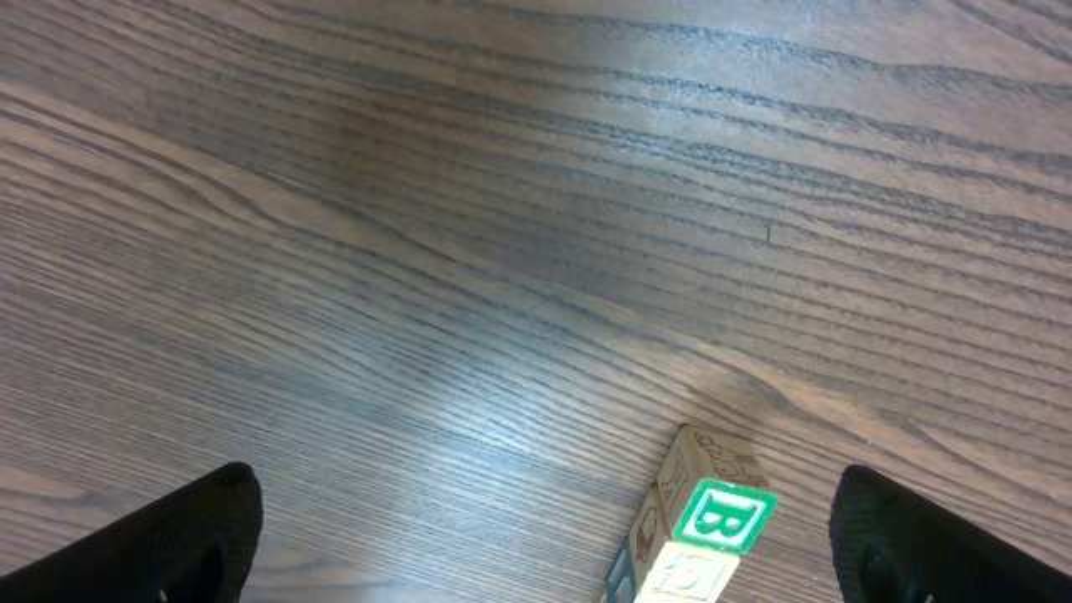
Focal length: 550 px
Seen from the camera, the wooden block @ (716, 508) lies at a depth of 18.8 centimeters.
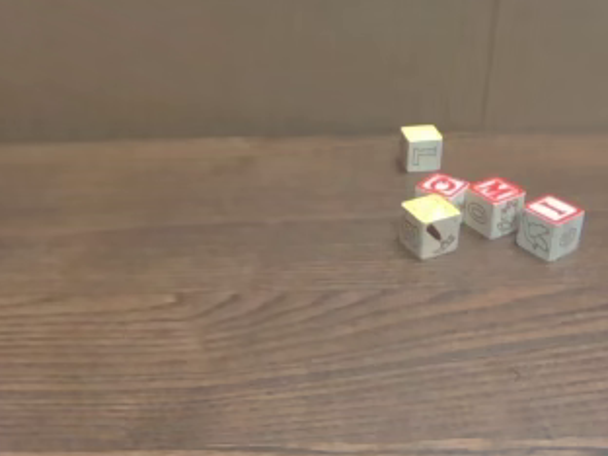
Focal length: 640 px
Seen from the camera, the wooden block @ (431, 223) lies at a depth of 41.5 centimeters.
